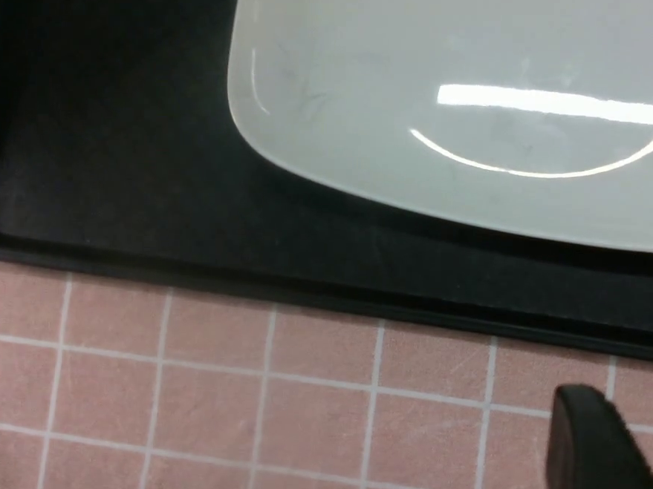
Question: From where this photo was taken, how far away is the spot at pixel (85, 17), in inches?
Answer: 13.0 inches

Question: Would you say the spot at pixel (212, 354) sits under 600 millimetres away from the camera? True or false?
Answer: true

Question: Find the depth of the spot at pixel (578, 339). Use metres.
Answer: 0.264 metres

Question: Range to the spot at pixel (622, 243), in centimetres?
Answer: 25.1 centimetres

